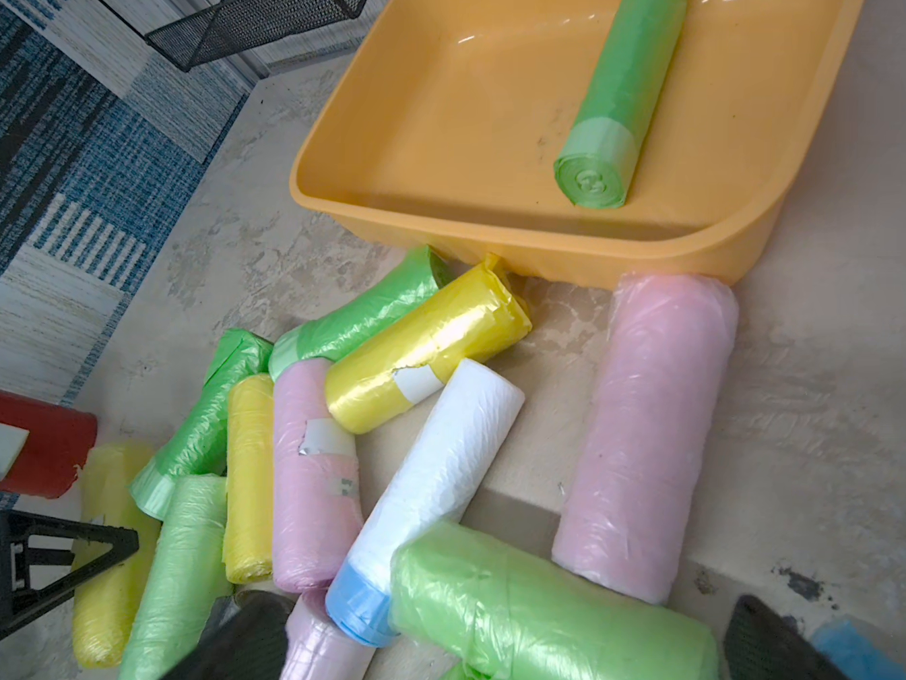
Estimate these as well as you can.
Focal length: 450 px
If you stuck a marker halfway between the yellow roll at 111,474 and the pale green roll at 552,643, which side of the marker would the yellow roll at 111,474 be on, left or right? Left
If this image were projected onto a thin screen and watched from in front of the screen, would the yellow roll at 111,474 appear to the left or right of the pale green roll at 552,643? Left
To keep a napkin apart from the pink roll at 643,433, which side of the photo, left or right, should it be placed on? Left
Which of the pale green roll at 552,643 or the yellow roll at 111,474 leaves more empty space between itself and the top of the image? The pale green roll
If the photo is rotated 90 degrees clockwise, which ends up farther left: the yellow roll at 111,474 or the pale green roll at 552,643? The pale green roll
